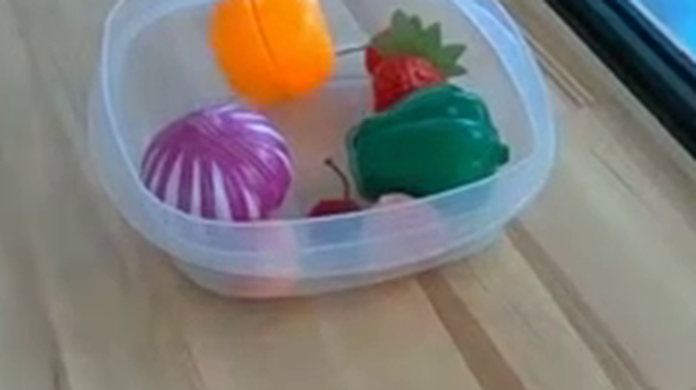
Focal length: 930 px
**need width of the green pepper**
55 mm

